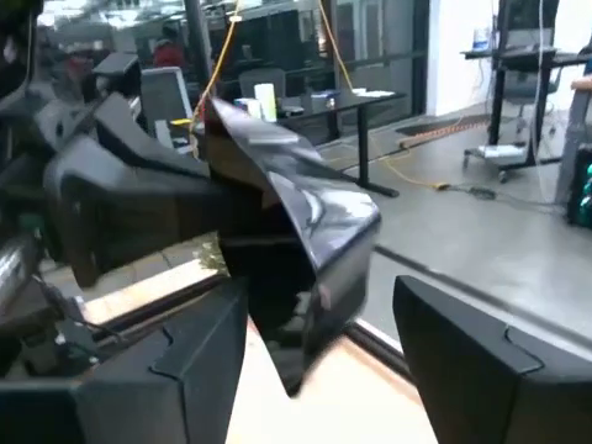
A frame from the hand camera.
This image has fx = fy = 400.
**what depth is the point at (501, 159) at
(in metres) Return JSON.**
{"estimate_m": 3.32}

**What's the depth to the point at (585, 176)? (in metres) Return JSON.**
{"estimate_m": 2.41}

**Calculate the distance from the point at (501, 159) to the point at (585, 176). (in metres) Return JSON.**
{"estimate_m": 0.95}

